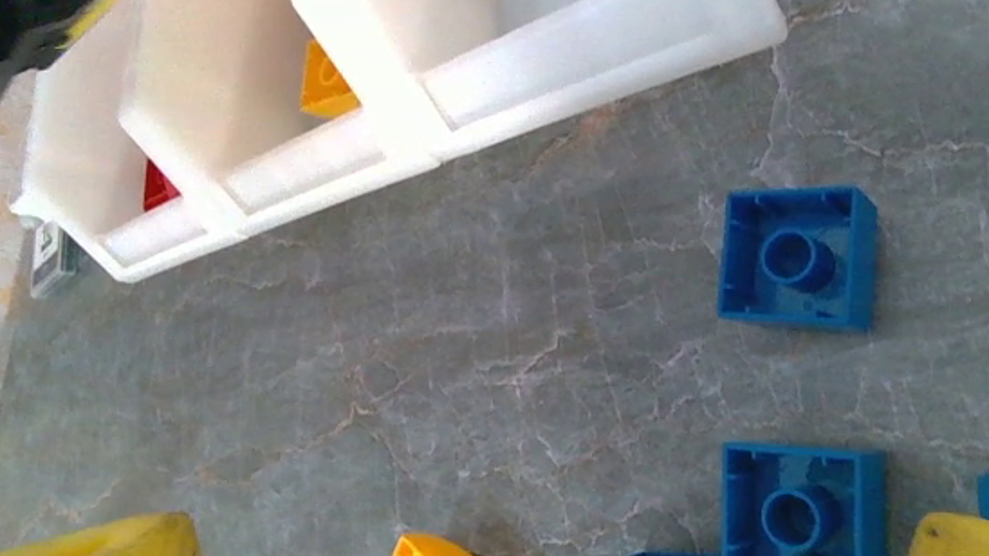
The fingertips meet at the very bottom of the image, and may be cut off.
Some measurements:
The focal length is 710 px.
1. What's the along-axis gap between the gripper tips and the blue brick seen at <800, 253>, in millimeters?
To be level with the blue brick seen at <800, 253>, the gripper must still advance 88mm.
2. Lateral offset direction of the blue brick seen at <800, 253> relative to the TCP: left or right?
In the photo, the blue brick seen at <800, 253> is found to the right of the gripper.
